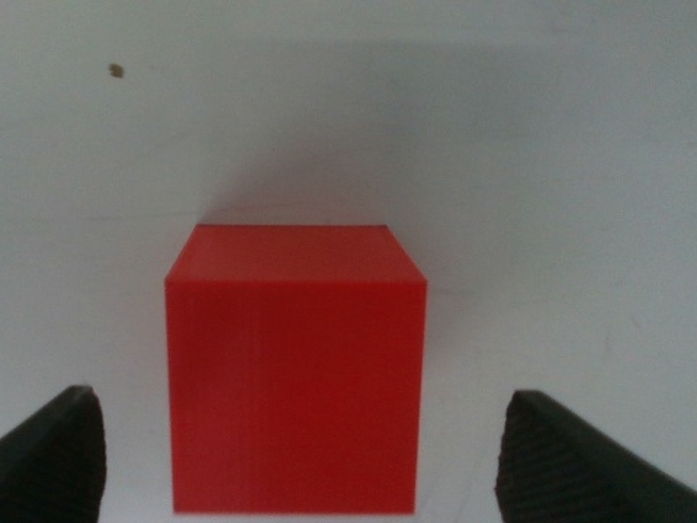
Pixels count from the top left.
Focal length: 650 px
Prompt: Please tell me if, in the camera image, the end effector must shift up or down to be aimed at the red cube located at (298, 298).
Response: up

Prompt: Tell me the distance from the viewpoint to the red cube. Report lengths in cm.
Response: 12.2 cm

